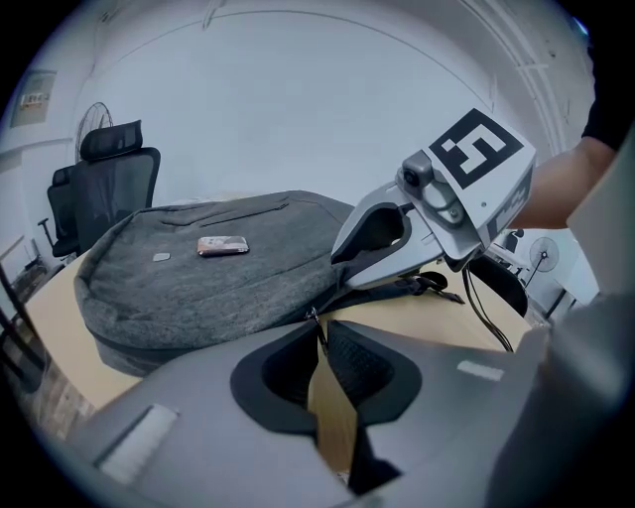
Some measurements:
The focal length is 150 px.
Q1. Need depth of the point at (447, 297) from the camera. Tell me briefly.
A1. Somewhere near 0.206 m.

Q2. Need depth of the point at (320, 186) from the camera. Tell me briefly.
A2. Somewhere near 0.908 m.

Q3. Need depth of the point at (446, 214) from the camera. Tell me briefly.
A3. Somewhere near 0.098 m.

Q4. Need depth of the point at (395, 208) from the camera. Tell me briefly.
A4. Somewhere near 0.145 m.

